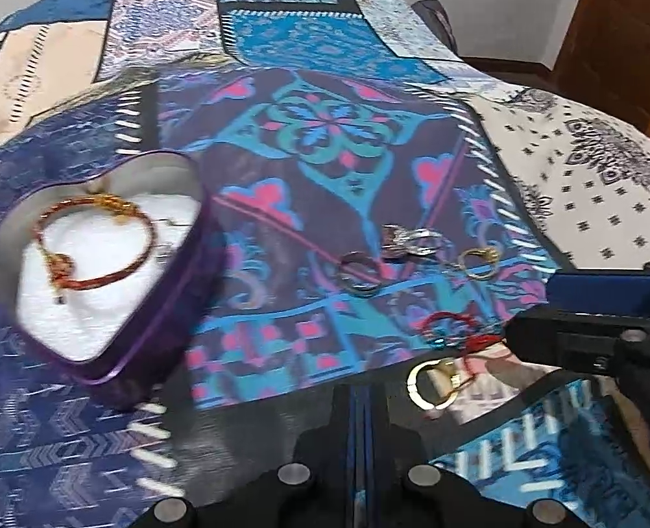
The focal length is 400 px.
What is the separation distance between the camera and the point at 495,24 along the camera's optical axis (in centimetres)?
154.0

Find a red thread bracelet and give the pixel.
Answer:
[448,329]

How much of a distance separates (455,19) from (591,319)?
72.26 inches

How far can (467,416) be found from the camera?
0.131m

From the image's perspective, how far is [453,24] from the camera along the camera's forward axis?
1.499 metres

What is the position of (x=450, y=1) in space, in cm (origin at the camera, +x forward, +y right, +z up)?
(138.8, 50.4, 114.8)

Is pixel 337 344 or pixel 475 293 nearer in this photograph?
pixel 337 344

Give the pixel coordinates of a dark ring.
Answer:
(361,274)

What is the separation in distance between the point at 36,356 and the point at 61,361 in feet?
0.156

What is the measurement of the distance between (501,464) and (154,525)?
11.2 centimetres

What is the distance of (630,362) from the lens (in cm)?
7.9

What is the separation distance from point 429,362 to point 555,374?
0.056m

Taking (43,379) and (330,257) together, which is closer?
(43,379)

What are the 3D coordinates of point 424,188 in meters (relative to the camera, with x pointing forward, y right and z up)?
(0.203, 0.052, 0.040)

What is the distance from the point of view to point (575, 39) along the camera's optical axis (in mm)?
1504

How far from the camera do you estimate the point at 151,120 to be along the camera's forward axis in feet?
0.664

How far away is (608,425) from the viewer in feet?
0.422

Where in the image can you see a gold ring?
(433, 386)

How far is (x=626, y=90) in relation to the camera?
132.0cm

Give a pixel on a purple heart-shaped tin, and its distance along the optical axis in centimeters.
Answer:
(146, 346), 11.7 centimeters

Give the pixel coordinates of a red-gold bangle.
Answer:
(101, 242)
